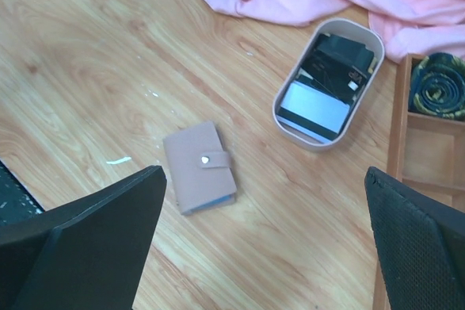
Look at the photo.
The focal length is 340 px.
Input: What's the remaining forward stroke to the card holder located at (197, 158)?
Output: The axial distance from the jaws to the card holder located at (197, 158) is 178 mm.
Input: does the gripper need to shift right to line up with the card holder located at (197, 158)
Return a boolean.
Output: False
